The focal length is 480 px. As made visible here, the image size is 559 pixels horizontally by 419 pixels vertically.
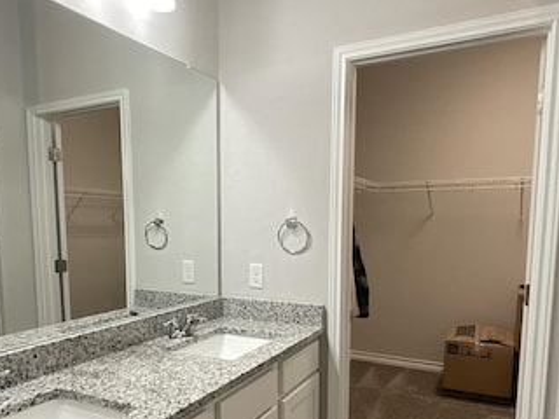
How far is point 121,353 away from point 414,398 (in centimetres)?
248

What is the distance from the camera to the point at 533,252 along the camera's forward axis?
1.82m

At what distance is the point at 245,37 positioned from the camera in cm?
233

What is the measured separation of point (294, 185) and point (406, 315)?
2453mm

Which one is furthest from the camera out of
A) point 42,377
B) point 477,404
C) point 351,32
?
point 477,404

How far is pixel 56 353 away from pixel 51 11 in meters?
1.10

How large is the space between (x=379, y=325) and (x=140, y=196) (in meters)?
2.86

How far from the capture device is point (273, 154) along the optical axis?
2.24 metres

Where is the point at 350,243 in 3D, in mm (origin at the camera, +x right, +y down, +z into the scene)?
(307, 168, 2166)

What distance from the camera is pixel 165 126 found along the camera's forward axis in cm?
219

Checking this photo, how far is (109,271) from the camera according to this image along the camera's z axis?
74.3 inches

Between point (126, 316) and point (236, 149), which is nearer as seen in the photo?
point (126, 316)

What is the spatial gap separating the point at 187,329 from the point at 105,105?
0.97 meters

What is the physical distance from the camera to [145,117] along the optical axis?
2.10 m

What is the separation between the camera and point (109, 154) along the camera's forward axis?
6.42 ft

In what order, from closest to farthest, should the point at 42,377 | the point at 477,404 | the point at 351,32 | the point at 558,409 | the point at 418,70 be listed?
the point at 42,377 → the point at 558,409 → the point at 351,32 → the point at 477,404 → the point at 418,70

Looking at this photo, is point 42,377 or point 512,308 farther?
point 512,308

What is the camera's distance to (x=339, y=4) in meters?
2.15

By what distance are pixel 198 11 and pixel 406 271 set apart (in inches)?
110

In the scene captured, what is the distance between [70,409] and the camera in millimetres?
1244

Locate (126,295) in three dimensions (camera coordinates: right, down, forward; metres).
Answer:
(-0.67, 0.38, 1.98)

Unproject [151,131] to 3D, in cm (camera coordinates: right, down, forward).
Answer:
(-58, -33, 213)

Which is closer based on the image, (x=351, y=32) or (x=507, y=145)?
(x=351, y=32)
